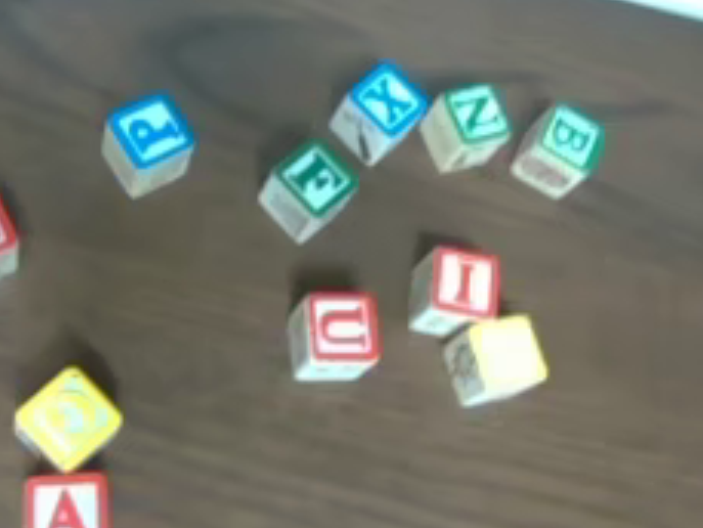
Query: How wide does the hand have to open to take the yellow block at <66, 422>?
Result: 0.031m.
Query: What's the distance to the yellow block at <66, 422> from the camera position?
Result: 0.381m.
